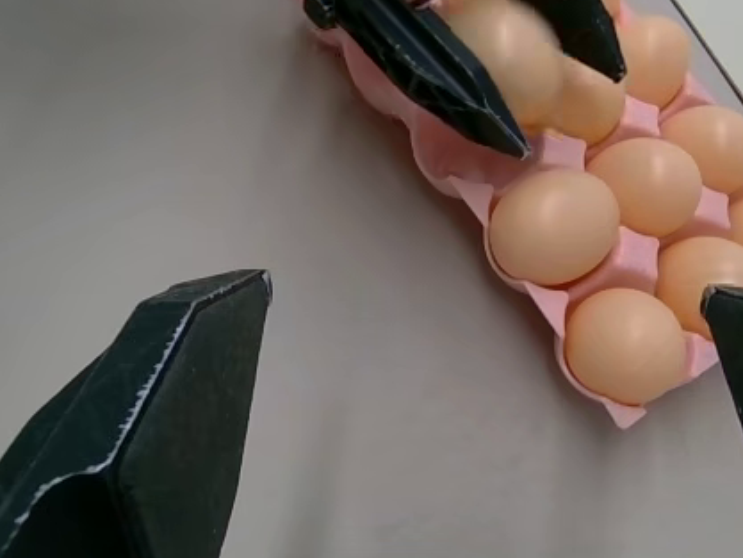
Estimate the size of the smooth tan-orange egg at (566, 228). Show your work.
Real size ≈ 4.4 cm
Endpoints: (489, 228), (617, 228)
Size in pixels = 617 − 489 = 128 px
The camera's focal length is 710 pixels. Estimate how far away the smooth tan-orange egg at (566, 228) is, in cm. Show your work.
Distance = focal length × real size ÷ size in pixels = 710 × 4.4 ÷ 128 = 24.4 cm
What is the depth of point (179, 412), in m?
0.07
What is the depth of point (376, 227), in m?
0.26
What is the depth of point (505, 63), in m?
0.23
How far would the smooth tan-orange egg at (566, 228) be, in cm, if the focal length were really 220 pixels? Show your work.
Distance = focal length × real size ÷ size in pixels = 220 × 4.4 ÷ 128 = 7.6 cm
